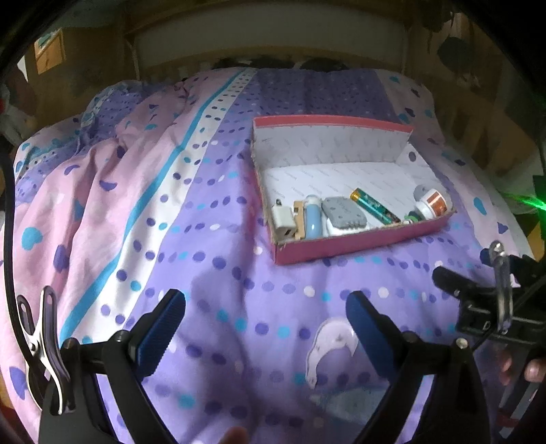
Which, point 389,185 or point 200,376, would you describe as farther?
point 389,185

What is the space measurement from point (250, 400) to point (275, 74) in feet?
2.827

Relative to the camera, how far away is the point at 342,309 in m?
0.184

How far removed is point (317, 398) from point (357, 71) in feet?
3.022

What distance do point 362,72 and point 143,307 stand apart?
2.984ft

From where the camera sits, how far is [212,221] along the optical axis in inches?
8.91

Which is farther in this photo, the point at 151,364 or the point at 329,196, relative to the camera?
the point at 329,196

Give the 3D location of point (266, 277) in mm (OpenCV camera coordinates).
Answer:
(2, 44, 208)

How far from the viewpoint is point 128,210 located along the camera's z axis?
23.2cm

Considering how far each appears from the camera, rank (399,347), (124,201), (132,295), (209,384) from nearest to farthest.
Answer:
(399,347) < (209,384) < (132,295) < (124,201)

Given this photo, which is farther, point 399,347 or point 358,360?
point 358,360

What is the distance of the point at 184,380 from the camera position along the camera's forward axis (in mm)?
118

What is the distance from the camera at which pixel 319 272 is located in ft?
0.699

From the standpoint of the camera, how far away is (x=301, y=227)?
9.20 inches

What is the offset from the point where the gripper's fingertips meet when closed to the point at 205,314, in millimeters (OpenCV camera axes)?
(-48, 32, 29)

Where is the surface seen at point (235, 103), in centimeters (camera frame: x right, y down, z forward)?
(-6.7, -29.5, 40.8)

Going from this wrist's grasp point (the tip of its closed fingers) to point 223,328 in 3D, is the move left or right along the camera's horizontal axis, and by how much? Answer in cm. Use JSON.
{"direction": "left", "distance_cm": 3.5}

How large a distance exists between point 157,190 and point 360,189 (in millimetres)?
286

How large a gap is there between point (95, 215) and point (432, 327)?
0.443 metres

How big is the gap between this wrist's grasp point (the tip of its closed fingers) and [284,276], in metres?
0.081

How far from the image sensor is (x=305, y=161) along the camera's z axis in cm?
31.0

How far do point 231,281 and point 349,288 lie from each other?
0.118 m

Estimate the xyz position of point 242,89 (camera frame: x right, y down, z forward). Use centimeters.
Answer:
(-6.1, -38.7, 46.6)

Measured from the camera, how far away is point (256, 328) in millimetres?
176

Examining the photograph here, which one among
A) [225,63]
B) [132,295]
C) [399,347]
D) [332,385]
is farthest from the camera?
[225,63]

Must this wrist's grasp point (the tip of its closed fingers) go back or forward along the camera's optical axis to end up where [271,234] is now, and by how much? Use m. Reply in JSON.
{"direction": "forward", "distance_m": 0.058}

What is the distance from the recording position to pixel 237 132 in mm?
333
